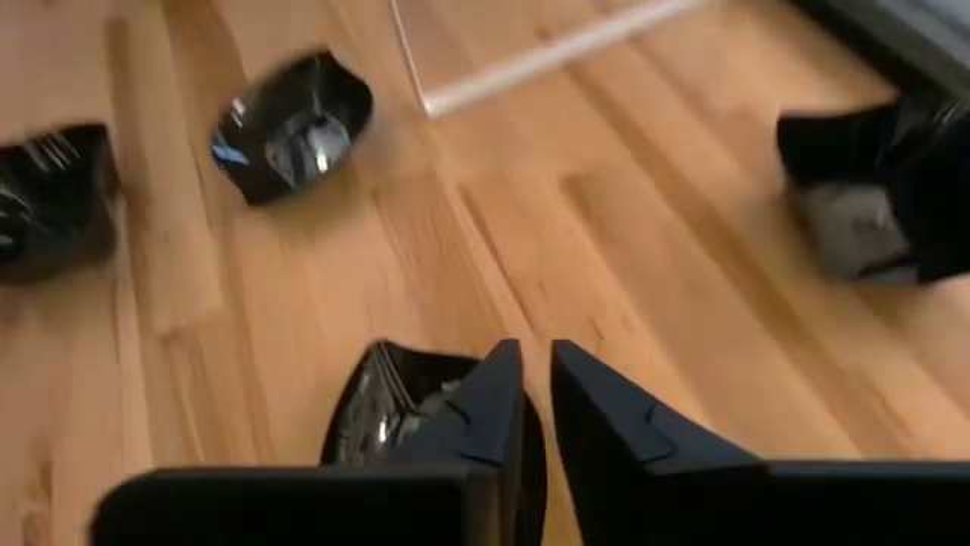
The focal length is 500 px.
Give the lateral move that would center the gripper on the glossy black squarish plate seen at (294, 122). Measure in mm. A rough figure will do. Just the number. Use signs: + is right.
-122
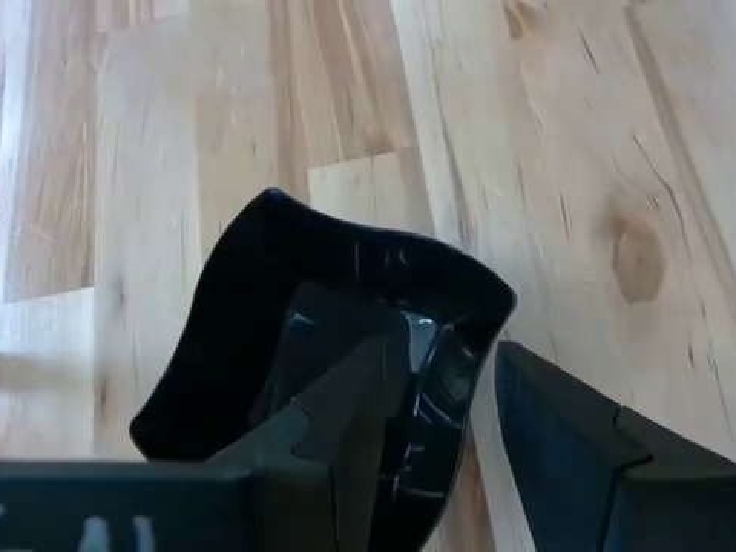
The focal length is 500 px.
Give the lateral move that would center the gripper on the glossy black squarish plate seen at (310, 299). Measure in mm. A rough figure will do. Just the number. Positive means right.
-41
